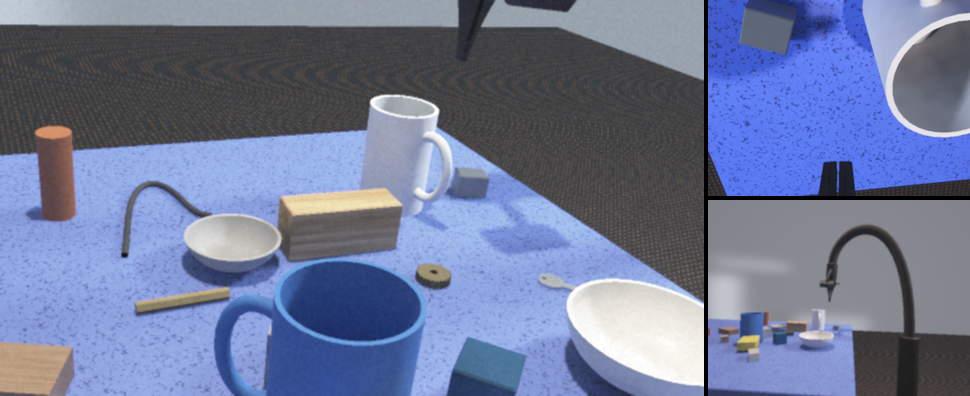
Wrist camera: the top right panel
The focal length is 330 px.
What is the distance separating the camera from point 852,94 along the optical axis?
28.1 centimetres

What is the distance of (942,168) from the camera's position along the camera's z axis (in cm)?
34.0

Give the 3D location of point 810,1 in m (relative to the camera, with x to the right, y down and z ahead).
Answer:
(-0.021, -0.070, 0.233)

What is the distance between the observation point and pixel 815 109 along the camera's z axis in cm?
28.9

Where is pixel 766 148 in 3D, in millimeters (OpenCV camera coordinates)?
(-68, 47, 313)

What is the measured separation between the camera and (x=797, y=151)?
0.317m

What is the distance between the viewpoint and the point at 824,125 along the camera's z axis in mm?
300

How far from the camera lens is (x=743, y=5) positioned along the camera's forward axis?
0.233m

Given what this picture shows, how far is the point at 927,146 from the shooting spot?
32.0 centimetres

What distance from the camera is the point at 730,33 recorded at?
0.245 metres

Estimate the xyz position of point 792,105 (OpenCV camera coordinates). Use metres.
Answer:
(-0.041, 0.007, 0.286)

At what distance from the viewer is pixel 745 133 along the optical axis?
30.2cm
